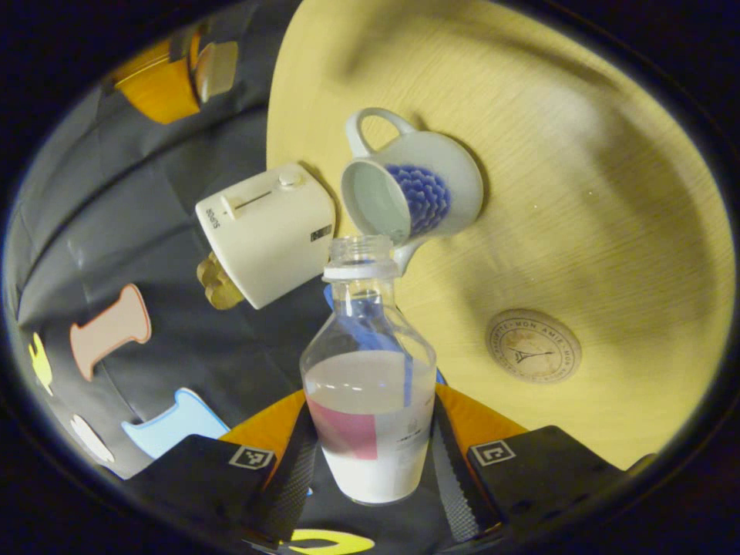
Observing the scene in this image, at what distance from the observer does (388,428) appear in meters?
0.085

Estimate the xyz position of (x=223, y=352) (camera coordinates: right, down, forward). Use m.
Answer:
(-0.289, 0.167, 0.402)

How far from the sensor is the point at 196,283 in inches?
16.48

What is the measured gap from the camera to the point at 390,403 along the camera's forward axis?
8.5 cm

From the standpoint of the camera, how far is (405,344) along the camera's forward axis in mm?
96

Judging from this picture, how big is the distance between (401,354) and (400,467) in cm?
7.4

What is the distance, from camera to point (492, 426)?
0.261ft

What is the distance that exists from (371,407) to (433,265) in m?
0.162

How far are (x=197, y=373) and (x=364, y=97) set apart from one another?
0.559 meters

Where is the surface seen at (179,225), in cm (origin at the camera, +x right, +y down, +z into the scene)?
(-43.6, -14.1, 43.2)

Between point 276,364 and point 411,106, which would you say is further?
point 276,364

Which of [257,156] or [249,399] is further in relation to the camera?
[257,156]

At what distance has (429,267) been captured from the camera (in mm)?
224

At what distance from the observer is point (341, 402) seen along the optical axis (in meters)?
0.087

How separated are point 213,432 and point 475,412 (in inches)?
20.60

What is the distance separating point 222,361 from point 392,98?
0.527 m

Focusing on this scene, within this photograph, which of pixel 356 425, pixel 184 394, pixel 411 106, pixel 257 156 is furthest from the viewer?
pixel 257 156

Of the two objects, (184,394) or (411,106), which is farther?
(184,394)

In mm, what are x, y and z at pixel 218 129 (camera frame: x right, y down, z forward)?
(-397, -453, 445)

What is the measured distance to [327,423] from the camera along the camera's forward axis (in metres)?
0.091

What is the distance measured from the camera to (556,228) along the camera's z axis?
0.110 metres

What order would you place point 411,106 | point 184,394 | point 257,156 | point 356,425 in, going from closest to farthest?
1. point 356,425
2. point 411,106
3. point 184,394
4. point 257,156

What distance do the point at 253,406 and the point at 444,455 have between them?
46.0cm
